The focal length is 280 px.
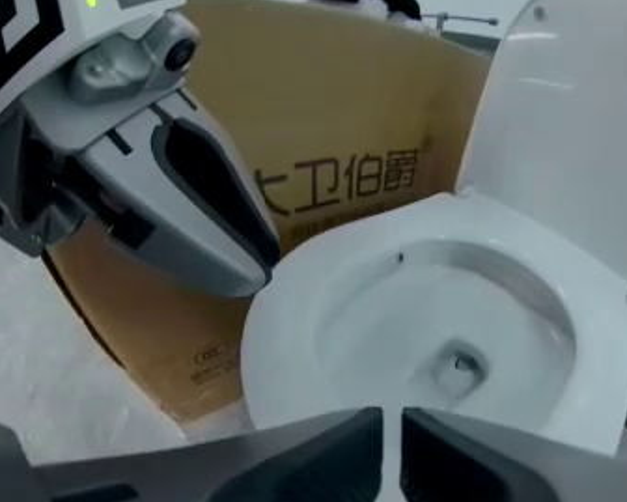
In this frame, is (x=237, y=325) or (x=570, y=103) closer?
(x=570, y=103)

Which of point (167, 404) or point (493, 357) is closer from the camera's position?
point (493, 357)

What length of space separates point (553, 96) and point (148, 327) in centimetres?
66.1

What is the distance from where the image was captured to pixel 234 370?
541 mm

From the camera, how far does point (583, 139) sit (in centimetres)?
24.7

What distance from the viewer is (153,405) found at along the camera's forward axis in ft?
1.917

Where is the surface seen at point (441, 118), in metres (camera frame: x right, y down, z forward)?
(0.231, -0.259, 0.474)

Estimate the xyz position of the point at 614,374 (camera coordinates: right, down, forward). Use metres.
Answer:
(0.284, 0.120, 0.156)

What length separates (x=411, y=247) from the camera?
0.347 meters

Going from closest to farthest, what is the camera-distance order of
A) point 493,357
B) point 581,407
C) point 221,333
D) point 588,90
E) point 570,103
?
point 581,407, point 588,90, point 570,103, point 493,357, point 221,333

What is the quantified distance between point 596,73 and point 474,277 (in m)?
0.353

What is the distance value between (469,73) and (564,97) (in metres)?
0.229

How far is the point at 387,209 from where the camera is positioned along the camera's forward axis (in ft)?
1.744

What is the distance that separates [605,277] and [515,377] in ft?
0.665

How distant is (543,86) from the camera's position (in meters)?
0.274

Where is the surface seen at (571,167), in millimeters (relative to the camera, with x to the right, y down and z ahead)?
(334, -123, 268)

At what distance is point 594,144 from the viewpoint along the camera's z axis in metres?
0.235

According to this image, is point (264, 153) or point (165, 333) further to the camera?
point (165, 333)

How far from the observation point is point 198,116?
0.520ft

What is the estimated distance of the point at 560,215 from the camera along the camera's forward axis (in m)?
0.295

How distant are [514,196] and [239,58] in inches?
16.15

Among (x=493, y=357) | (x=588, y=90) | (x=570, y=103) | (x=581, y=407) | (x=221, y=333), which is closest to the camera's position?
(x=581, y=407)

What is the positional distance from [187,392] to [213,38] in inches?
21.84
